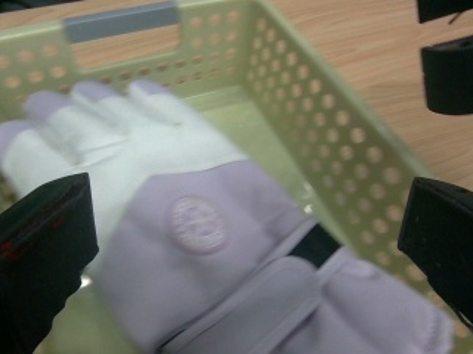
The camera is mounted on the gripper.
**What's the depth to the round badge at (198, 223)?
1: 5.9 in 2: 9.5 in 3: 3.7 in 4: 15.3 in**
1: 5.9 in

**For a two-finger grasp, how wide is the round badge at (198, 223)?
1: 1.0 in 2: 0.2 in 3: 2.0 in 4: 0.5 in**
1: 1.0 in

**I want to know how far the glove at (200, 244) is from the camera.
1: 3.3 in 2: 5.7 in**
2: 5.7 in

